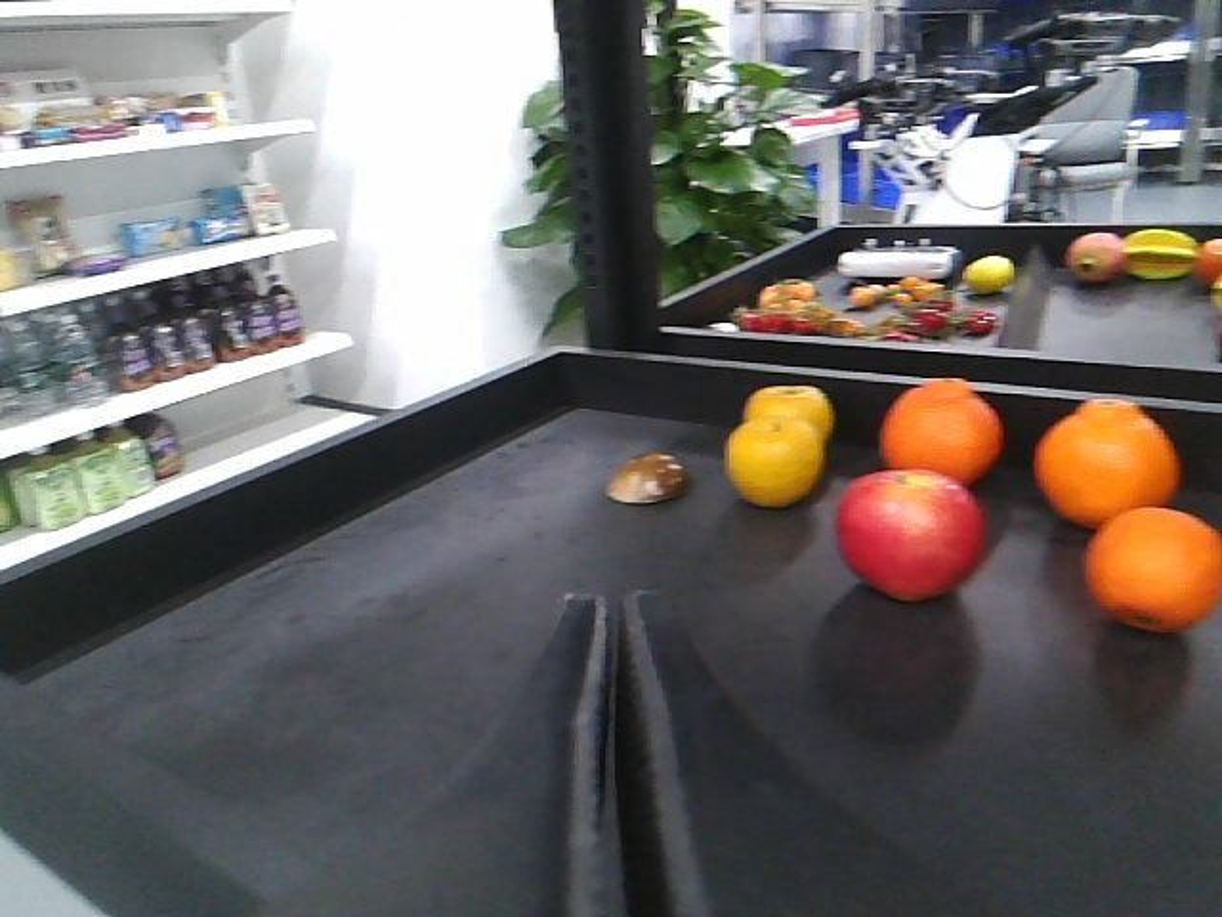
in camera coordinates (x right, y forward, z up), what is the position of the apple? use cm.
(20.0, 62.5, -6.3)
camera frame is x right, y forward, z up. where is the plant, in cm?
(31.3, 234.3, 59.2)
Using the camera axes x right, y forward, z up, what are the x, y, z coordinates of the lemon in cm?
(57.3, 141.6, 23.7)
